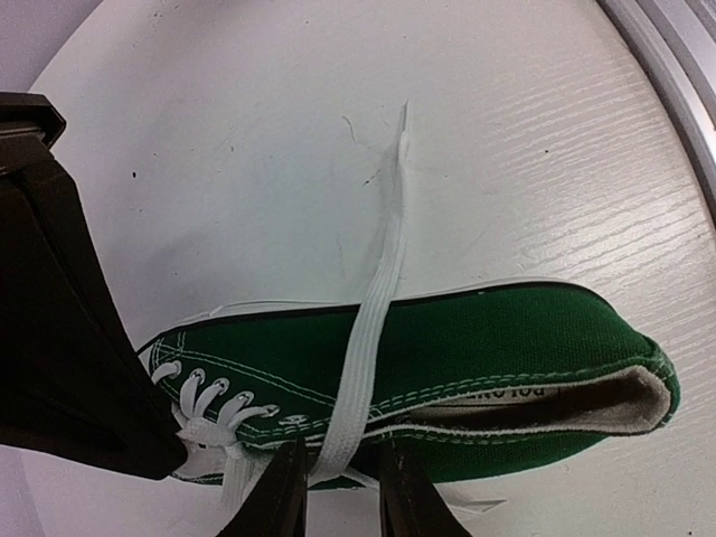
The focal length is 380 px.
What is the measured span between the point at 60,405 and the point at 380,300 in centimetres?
11.0

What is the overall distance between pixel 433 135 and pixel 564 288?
90mm

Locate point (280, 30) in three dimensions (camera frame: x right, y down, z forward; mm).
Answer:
(-44, -148, 211)

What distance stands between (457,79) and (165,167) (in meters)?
0.195

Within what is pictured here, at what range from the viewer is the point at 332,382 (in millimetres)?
126

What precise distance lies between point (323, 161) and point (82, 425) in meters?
0.156

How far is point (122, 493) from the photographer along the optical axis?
23.4 cm

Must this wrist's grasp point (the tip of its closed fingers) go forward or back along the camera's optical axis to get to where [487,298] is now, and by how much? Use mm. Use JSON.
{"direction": "forward", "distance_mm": 26}

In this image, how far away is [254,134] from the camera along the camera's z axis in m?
0.207

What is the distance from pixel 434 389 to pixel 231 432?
2.62 inches

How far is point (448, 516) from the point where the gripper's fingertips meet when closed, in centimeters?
4.0

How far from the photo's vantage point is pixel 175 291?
0.220m

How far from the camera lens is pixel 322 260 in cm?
18.1

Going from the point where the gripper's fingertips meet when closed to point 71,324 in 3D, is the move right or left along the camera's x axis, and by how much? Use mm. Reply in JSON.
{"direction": "left", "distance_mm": 53}

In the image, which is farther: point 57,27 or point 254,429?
point 57,27

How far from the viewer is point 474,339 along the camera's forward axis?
0.358 ft

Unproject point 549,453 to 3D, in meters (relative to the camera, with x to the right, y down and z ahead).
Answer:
(0.057, 0.055, 0.088)

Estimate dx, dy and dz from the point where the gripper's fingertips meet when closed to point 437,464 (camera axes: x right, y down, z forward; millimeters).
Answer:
(26, 9, 7)

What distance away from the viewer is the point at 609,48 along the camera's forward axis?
13.4 cm

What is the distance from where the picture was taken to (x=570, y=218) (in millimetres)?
139

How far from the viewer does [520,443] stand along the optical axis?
0.291ft

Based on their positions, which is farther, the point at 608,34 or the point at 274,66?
the point at 274,66

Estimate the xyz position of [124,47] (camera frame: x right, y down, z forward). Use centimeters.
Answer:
(-22.5, -21.5, 29.6)

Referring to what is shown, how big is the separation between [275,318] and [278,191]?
0.239ft

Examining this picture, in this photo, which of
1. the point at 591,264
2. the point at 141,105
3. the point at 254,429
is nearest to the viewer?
the point at 254,429

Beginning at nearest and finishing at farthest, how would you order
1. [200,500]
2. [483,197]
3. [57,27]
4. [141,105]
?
[483,197] < [200,500] < [141,105] < [57,27]

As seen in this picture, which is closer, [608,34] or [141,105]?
[608,34]
